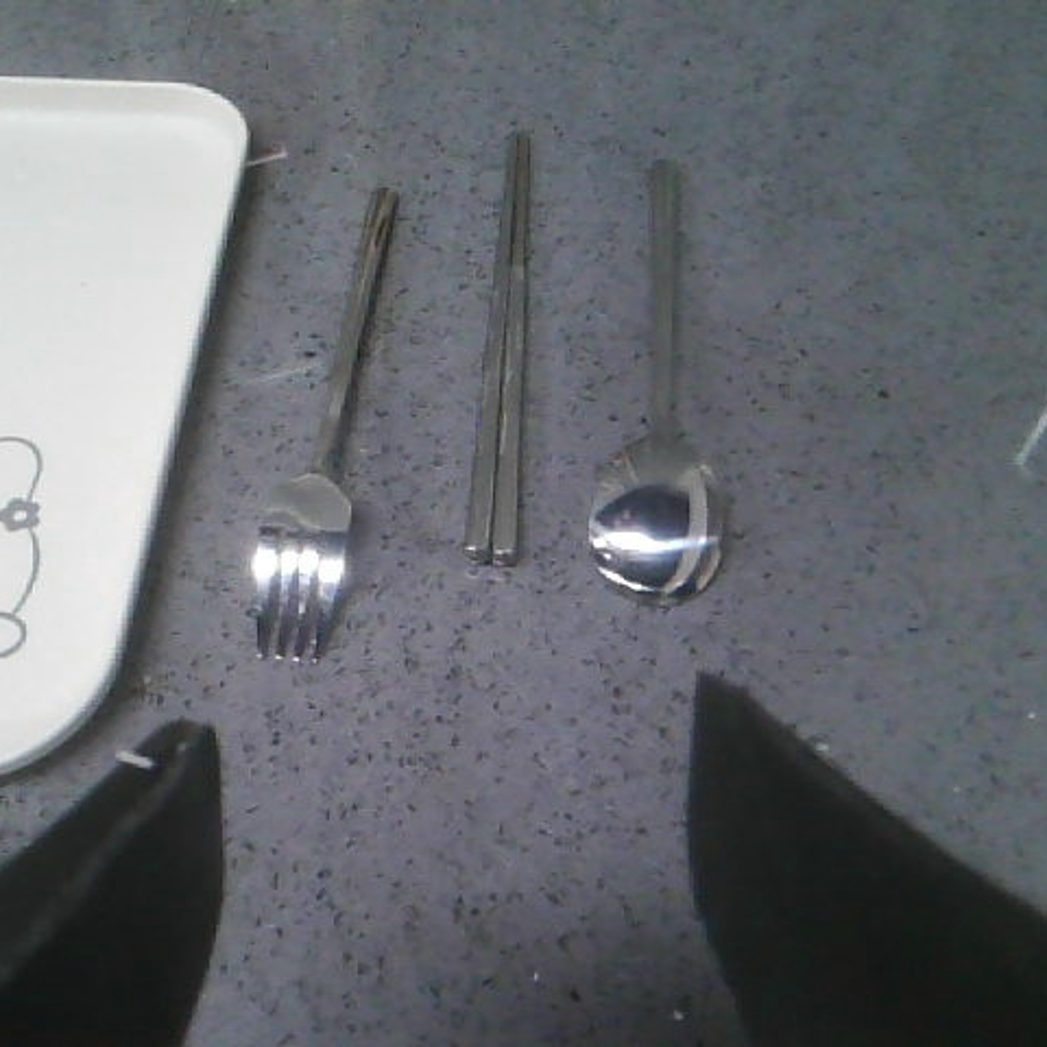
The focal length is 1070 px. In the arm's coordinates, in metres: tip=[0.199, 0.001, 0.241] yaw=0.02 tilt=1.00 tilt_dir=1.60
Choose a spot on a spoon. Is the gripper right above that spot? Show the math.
Spoon: at (664, 437)
Spot straight below the gripper: (488, 1039)
Error right in the picture ≈ 0.057 m
Error up in the picture ≈ 0.156 m
Picture right, in the arm's axes = (cos(yaw), sin(yaw)) = (cos(0.02), sin(0.02)) = (1.000, 0.020)
Picture up, in the arm's axes = (-sin(yaw), cos(yaw)) = (-0.020, 1.000)
Move = error right · picture right + error up · picture up = 0.057 · (1.000, 0.020) + 0.156 · (-0.020, 1.000) = (0.054, 0.157) m
Target = tip + move = (0.199, 0.001) + (0.054, 0.157) = (0.253, 0.158) m
Distance to move = √(0.054² + 0.157²) = 0.166 m
Lined up (within 0.02 m)? 0.166 ≥ 0.02, so no
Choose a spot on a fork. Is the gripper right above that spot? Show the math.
Fork: at (321, 467)
Spot straight below the gripper: (488, 1039)
Error right in the picture ≈ -0.042 m
Error up in the picture ≈ 0.147 m
Picture right, in the arm's axes = (cos(yaw), sin(yaw)) = (cos(0.02), sin(0.02)) = (1.000, 0.020)
Picture up, in the arm's axes = (-sin(yaw), cos(yaw)) = (-0.020, 1.000)
Move = error right · picture right + error up · picture up = -0.042 · (1.000, 0.020) + 0.147 · (-0.020, 1.000) = (-0.045, 0.146) m
Target = tip + move = (0.199, 0.001) + (-0.045, 0.146) = (0.154, 0.147) m
Distance to move = √((-0.045)² + 0.146²) = 0.153 m
Lined up (within 0.02 m)? 0.153 ≥ 0.02, so no
